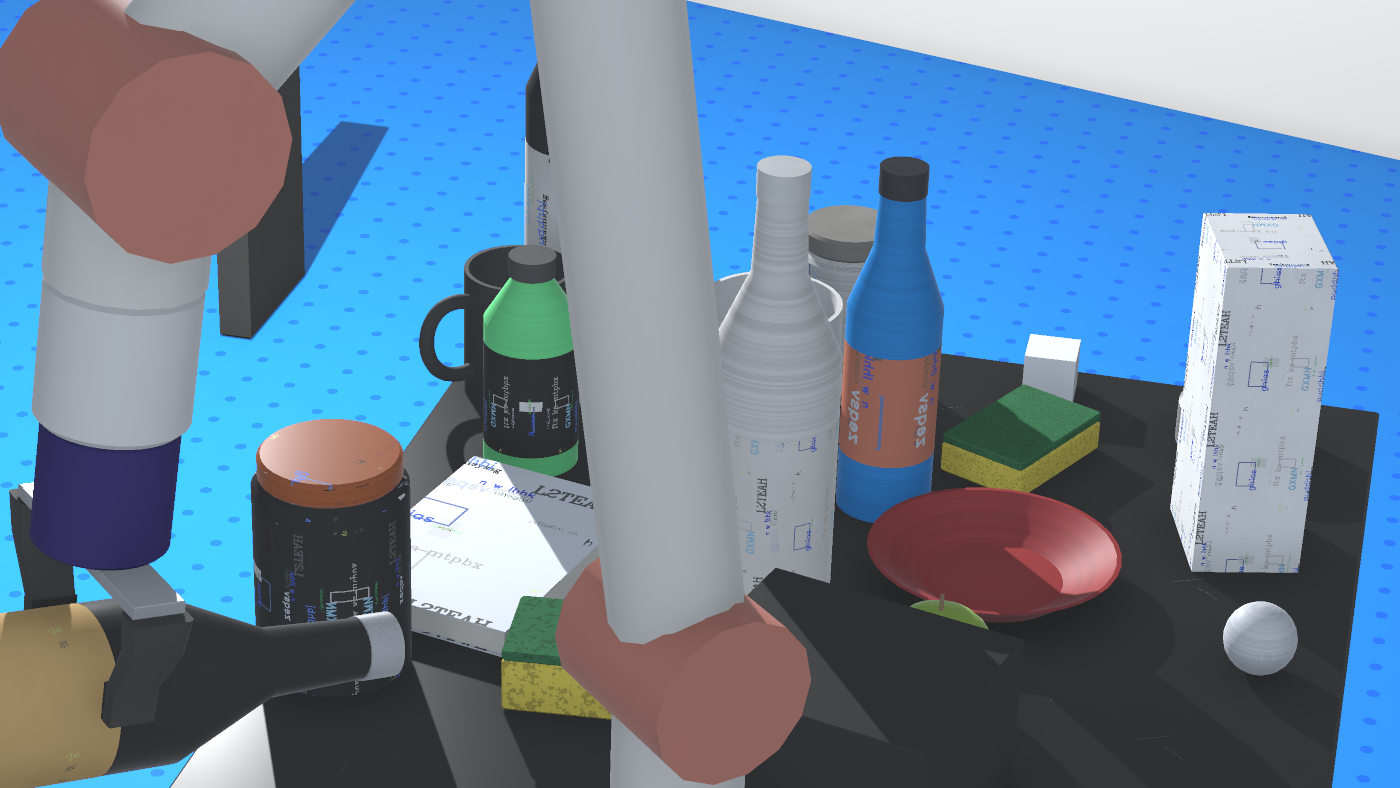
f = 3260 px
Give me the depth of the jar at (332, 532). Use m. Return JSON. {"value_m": 1.79}
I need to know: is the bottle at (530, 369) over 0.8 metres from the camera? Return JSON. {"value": true}
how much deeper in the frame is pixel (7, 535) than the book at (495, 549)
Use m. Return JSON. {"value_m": 1.47}
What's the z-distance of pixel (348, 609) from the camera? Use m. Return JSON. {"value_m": 1.81}
